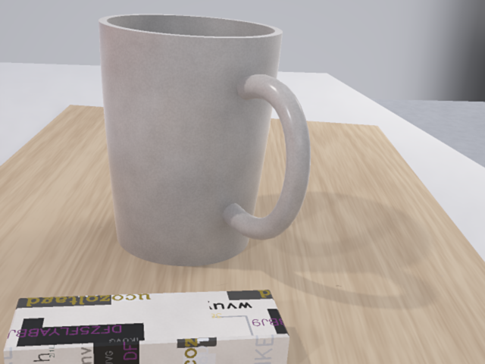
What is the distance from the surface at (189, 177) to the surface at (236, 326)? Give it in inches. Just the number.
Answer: 3.1
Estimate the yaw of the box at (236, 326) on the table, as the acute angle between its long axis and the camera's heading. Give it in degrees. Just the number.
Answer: 78
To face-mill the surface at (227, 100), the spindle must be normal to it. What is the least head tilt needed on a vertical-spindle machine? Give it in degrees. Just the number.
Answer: 87
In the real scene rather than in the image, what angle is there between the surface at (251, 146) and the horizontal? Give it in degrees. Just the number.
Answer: 85
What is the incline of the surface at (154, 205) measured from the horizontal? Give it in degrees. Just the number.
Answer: 85
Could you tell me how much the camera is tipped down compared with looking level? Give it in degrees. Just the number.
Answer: 20
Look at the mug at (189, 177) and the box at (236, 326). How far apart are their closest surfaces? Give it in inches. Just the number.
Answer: 1.1
